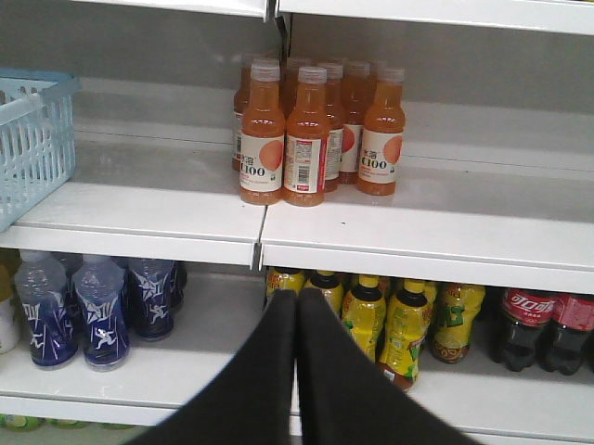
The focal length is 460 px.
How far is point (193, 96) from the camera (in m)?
0.855
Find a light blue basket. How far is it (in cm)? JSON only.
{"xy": [35, 97], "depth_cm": 55.5}
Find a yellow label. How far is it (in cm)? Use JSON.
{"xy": [406, 324], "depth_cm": 69.9}
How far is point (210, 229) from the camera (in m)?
0.604
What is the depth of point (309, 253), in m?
0.585
